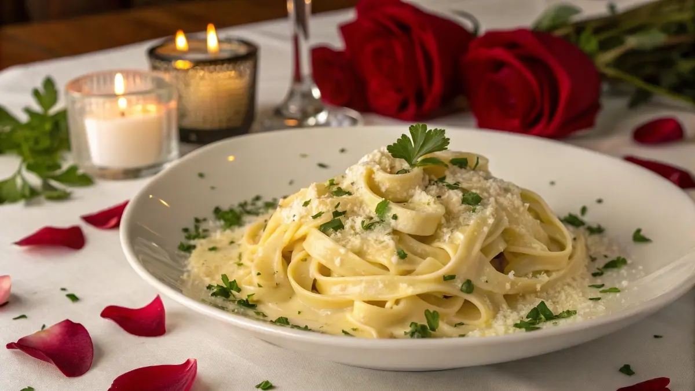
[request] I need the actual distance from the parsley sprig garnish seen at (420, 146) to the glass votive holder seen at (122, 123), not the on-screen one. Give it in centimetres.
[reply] Roughly 22.2 centimetres.
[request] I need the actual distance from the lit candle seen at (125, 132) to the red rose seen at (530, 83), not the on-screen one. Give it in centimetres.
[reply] Roughly 25.4 centimetres.
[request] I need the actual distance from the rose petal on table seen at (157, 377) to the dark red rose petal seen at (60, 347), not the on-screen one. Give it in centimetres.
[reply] Roughly 5.0 centimetres.
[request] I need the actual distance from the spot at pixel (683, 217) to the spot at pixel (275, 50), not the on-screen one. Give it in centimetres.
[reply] Roughly 47.6 centimetres.
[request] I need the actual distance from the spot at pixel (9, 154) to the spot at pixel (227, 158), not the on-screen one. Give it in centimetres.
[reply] Roughly 18.1 centimetres.
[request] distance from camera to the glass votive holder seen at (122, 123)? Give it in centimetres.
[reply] Estimated at 68.8 centimetres.
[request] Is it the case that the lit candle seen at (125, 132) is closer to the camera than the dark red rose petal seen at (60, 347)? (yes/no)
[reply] No
